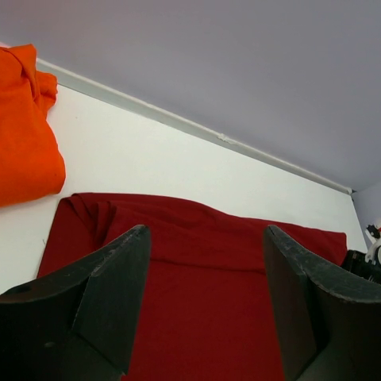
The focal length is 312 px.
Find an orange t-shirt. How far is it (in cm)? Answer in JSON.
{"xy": [2, 134], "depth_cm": 32.0}
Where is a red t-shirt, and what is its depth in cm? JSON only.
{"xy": [201, 261], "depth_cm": 47.4}
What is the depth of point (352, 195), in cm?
100.2
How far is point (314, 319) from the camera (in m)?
0.068
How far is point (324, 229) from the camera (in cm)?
76.9
